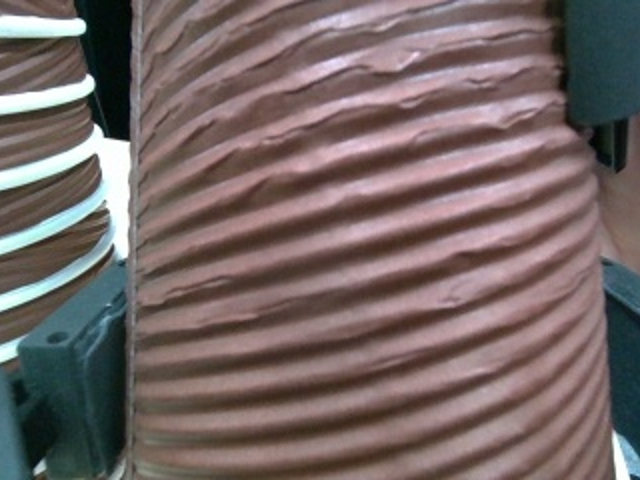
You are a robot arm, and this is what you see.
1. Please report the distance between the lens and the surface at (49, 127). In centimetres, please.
10.4 centimetres
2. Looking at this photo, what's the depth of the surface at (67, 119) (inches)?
4.3 inches
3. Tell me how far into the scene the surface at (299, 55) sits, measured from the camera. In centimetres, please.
4.5 centimetres
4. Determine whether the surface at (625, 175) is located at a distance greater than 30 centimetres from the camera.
no
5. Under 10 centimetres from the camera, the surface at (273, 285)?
yes
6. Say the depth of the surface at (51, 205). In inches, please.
4.2 inches
